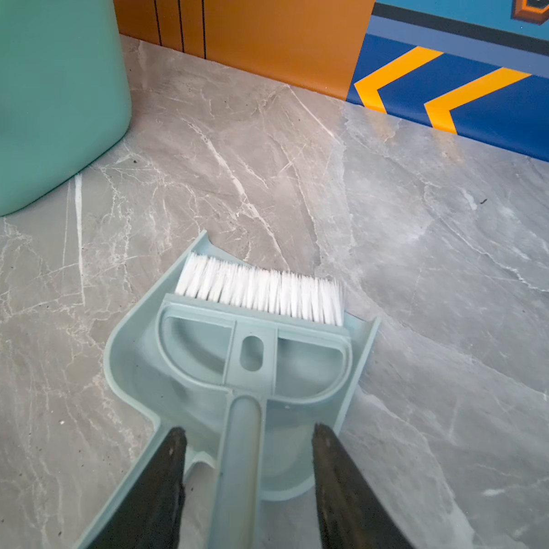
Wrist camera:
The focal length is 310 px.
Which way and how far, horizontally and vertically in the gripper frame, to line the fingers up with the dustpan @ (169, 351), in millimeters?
Left: 42 mm, then down: 28 mm.
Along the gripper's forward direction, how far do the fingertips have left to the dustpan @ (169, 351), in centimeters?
~7.0 cm.
